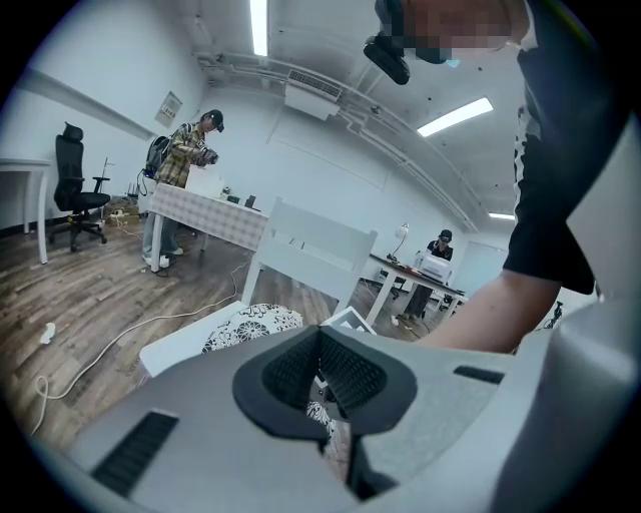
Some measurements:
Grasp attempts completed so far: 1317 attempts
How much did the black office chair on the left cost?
Can't tell from the photo.
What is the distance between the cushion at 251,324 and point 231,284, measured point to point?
4.3 ft
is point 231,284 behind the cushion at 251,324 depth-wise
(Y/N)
Y
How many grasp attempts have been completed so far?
1317 attempts
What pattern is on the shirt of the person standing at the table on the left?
The shirt has a plaid pattern.
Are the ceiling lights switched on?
Yes, the ceiling lights are glowing.
